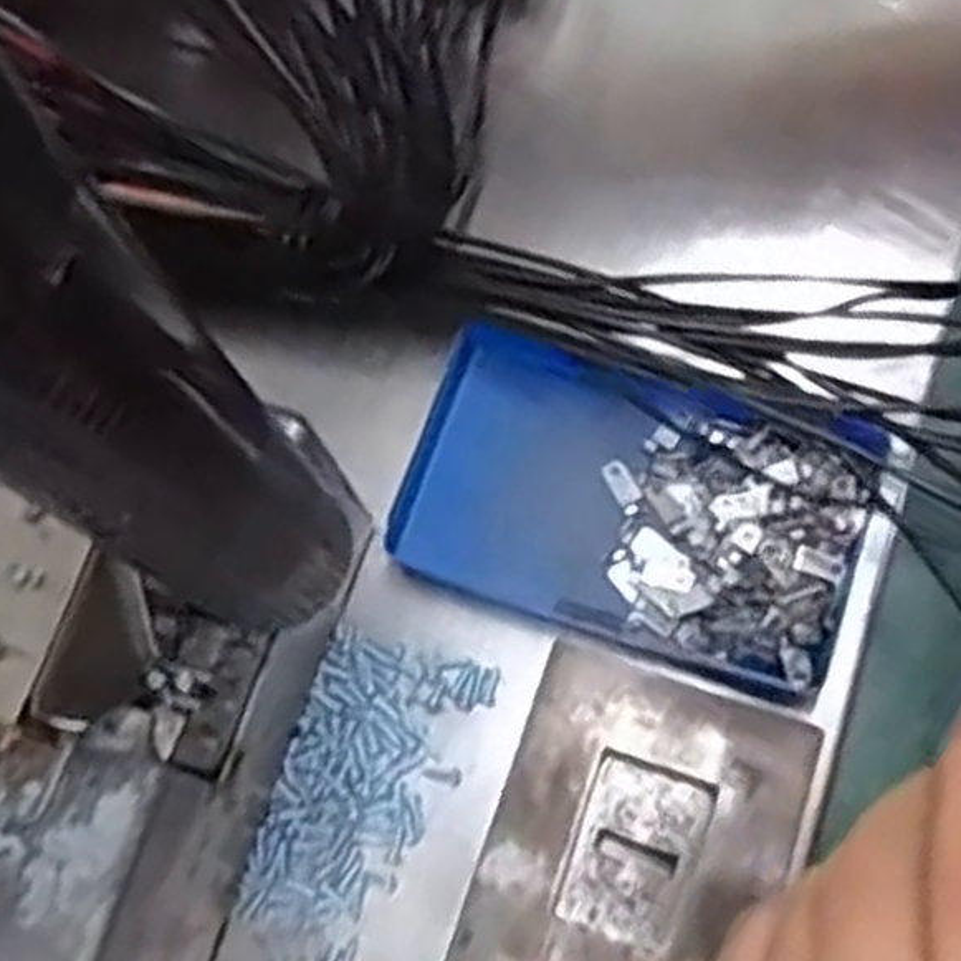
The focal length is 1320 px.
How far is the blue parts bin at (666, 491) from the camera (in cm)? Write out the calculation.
Opposite edges: (415, 443), (850, 589)
Physical span ≈ 11.7 cm
Span in the image = √((850 − 415)² + (589 − 443)²) = 459 px
Distance from the camera = focal length × physical span / span in the image = 1320 × 11.7 / 459 = 33.6 cm
